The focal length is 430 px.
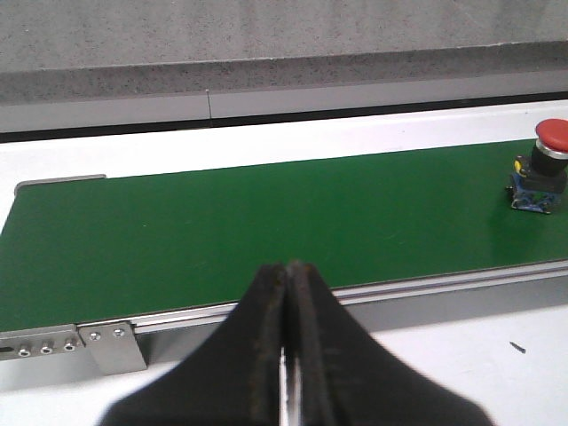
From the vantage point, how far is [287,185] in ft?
1.310

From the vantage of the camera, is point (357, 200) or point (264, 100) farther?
point (264, 100)

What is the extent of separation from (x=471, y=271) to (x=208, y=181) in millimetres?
234

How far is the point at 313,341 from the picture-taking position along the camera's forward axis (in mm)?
77

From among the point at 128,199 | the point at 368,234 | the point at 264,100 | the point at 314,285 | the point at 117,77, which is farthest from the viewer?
the point at 264,100

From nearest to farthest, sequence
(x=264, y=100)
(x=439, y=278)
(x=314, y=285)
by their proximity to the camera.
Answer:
(x=314, y=285)
(x=439, y=278)
(x=264, y=100)

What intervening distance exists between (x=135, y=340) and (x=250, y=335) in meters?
0.265

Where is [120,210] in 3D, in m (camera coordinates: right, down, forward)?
(-0.140, 0.015, 0.372)

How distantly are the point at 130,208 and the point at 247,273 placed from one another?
0.125m

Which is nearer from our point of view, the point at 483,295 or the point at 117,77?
the point at 483,295

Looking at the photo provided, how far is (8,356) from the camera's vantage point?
0.962ft

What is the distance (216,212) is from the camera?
0.372 m

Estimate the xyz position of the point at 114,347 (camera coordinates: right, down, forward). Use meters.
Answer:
(-0.121, 0.110, 0.312)

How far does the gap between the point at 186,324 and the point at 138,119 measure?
1.101 feet

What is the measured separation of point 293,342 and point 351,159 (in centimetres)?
34.6

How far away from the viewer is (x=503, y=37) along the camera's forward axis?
0.570m

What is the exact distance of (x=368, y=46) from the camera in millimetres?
546

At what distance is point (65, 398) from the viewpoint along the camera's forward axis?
32.4cm

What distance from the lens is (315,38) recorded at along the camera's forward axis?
56.0cm

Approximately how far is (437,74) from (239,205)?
351 millimetres

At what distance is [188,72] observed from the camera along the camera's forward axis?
0.516 metres

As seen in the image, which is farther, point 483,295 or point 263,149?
point 263,149

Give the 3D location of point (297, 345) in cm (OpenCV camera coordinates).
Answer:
(0.3, 3.0, 8.6)
